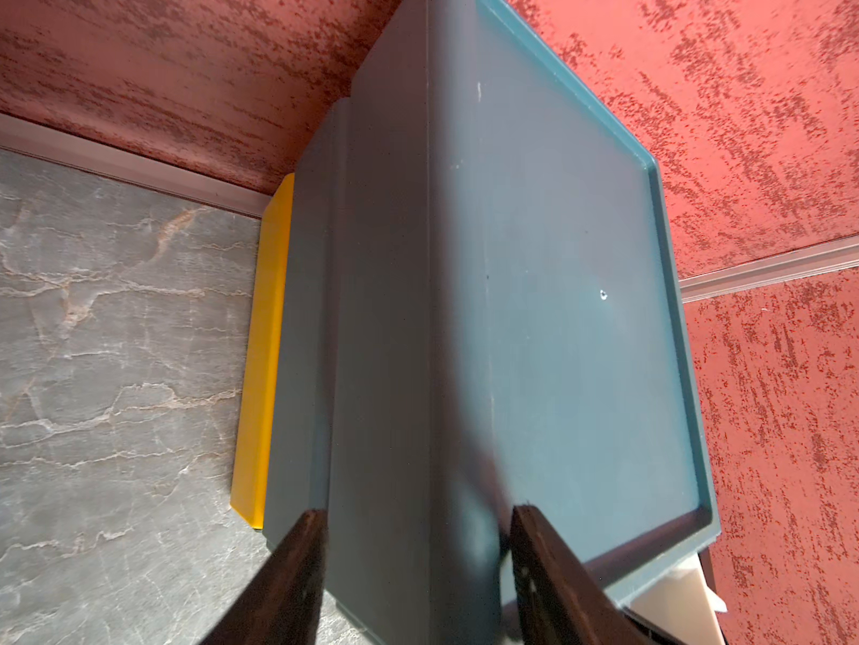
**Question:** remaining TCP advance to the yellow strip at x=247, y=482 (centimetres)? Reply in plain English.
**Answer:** 8.7 centimetres along the approach axis.

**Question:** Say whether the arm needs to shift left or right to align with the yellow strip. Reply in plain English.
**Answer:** My answer: left.

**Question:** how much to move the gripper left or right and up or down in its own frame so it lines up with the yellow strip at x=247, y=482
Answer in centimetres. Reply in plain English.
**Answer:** Shift 10.2 centimetres to the left and 8.8 centimetres down.

